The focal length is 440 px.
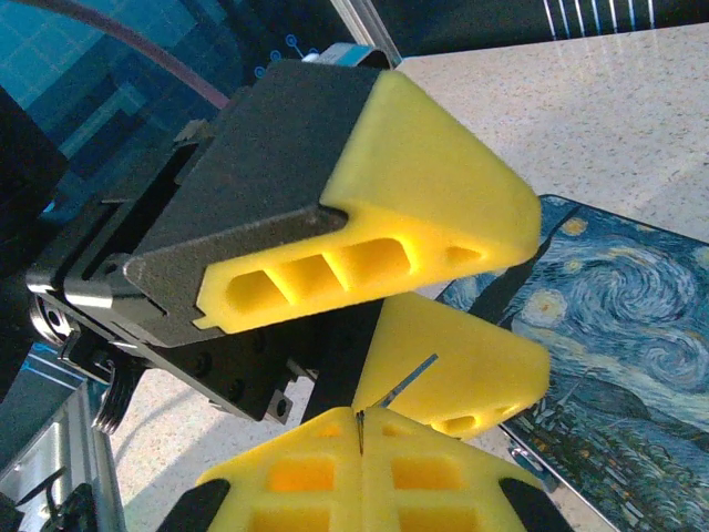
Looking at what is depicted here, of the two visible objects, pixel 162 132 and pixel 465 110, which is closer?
pixel 465 110

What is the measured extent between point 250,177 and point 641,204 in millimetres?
339

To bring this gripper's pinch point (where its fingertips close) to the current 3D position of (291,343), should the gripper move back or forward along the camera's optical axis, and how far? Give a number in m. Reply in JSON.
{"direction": "forward", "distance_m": 0.053}

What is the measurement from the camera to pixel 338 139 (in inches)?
2.73

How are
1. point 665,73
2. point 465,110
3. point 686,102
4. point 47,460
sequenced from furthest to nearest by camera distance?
1. point 47,460
2. point 465,110
3. point 665,73
4. point 686,102

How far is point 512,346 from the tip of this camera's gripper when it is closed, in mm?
59

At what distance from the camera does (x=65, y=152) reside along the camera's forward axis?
1.877 ft

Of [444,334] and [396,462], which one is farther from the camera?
[444,334]

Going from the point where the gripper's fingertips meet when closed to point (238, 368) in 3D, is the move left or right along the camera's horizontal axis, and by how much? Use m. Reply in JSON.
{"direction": "left", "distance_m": 0.035}

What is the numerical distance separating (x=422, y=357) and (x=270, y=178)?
86mm

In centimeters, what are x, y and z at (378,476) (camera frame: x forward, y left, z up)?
(6.4, -0.3, -3.1)

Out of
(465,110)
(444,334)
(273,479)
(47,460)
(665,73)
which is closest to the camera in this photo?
(273,479)

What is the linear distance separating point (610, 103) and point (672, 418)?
12.98 inches

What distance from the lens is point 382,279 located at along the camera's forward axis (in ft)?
0.25

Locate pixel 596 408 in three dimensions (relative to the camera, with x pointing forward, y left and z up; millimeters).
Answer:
(188, -105, -60)

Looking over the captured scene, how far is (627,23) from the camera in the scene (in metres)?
0.45

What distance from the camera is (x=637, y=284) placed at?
0.21 metres

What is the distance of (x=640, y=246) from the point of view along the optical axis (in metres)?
0.22

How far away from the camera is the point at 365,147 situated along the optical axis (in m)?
0.07

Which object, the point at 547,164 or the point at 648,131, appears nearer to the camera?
the point at 648,131

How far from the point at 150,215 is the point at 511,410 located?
0.347ft

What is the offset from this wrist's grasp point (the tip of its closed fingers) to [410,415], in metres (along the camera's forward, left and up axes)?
(0.032, -0.014, -0.007)

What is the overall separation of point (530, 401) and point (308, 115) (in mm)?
95

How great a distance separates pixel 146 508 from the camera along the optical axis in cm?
42.1

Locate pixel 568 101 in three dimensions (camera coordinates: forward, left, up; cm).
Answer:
(43.0, -21.3, 16.9)

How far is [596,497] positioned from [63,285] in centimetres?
19.5

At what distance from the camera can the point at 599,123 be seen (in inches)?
15.35
